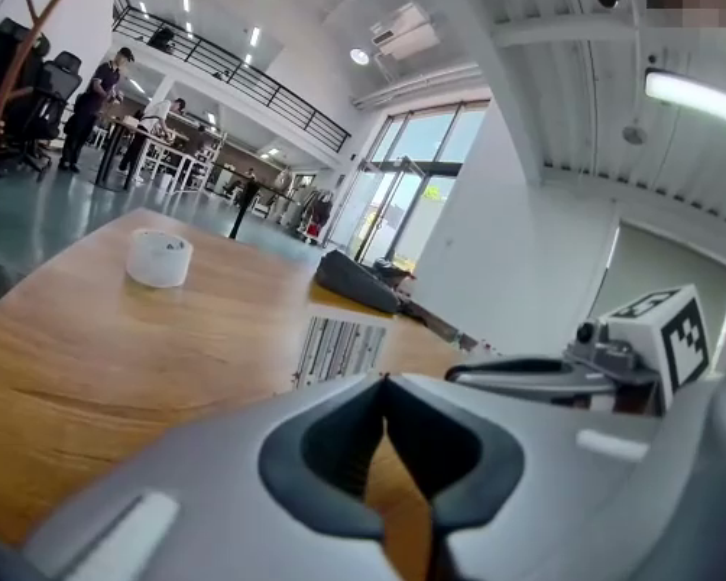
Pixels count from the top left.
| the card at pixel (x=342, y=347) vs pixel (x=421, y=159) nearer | the card at pixel (x=342, y=347) |
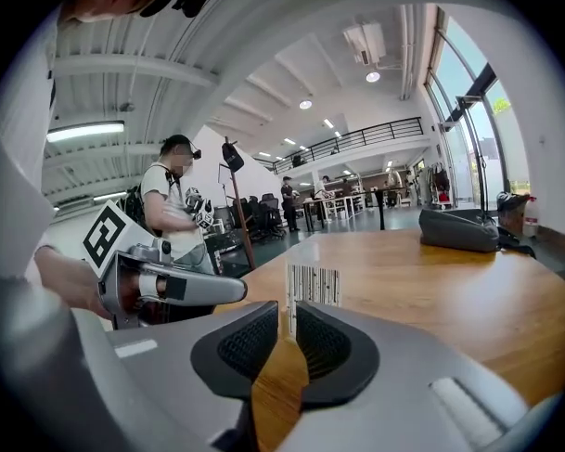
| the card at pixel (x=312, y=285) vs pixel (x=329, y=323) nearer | pixel (x=329, y=323) |
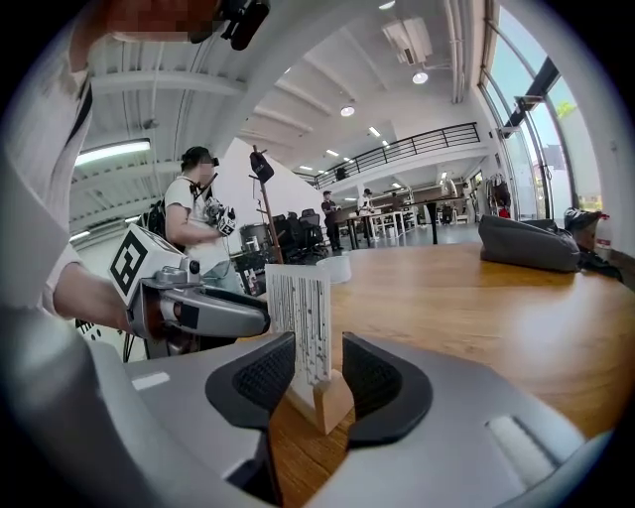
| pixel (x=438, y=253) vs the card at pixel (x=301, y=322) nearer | the card at pixel (x=301, y=322) |
